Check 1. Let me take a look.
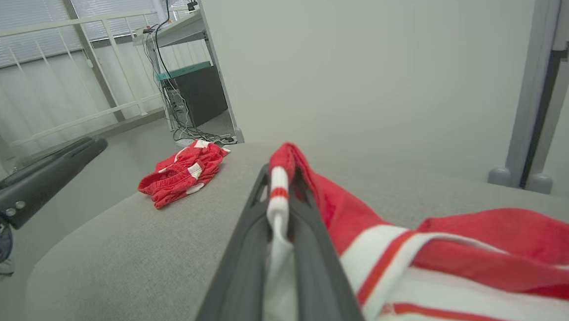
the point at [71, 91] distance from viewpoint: 2289 mm
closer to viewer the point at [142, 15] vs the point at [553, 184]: the point at [553, 184]
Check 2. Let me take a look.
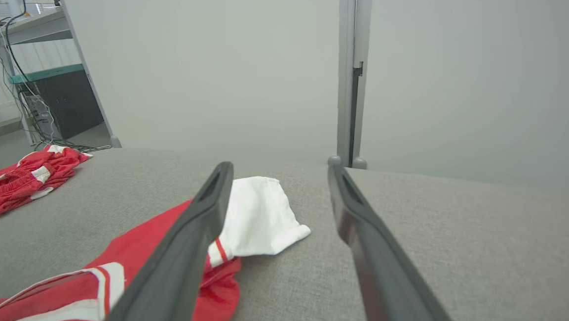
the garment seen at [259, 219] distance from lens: 238 mm
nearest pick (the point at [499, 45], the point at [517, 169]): the point at [499, 45]
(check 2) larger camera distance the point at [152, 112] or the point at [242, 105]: the point at [152, 112]
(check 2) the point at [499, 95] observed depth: 496 mm
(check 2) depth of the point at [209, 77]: 726 mm
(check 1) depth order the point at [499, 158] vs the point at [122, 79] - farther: the point at [122, 79]
